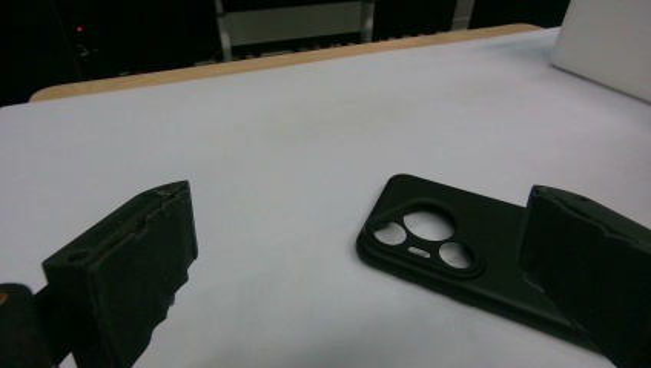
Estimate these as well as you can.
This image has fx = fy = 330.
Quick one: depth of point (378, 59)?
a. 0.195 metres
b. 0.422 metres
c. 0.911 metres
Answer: b. 0.422 metres
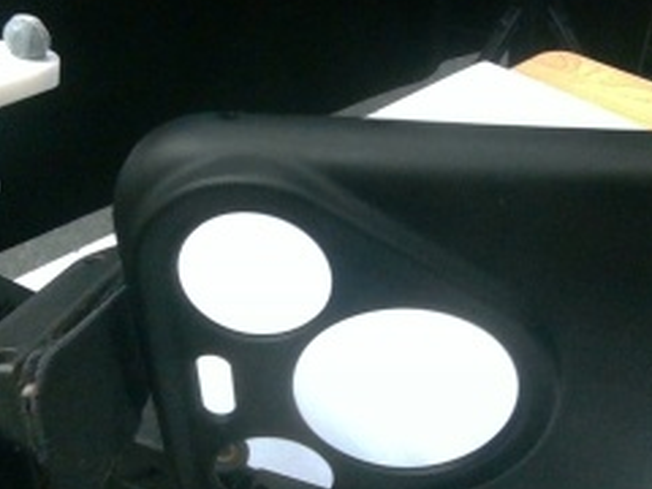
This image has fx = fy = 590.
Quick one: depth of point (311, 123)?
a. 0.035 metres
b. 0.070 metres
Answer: b. 0.070 metres
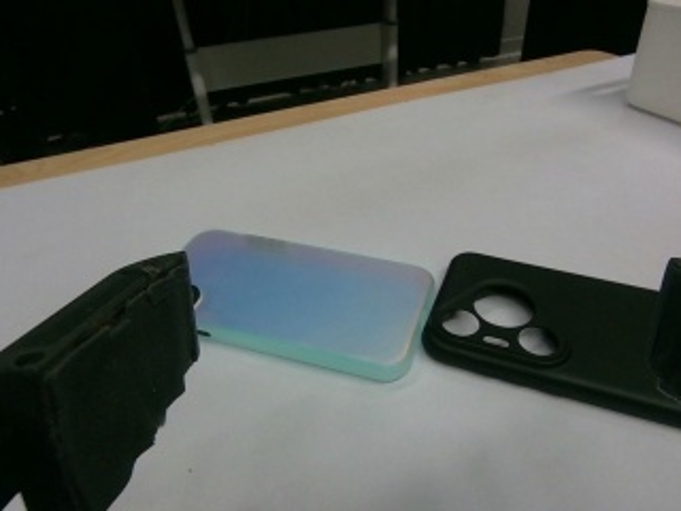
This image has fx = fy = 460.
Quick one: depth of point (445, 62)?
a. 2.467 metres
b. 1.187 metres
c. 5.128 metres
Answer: a. 2.467 metres
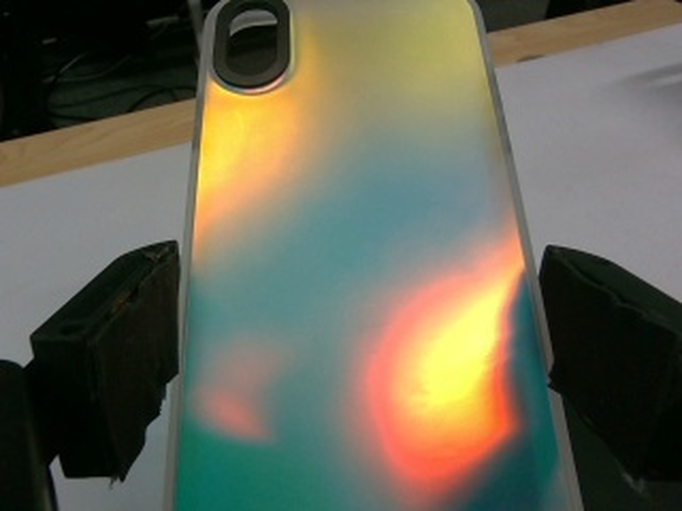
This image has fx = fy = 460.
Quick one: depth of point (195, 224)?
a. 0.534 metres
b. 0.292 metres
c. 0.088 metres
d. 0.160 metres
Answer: c. 0.088 metres
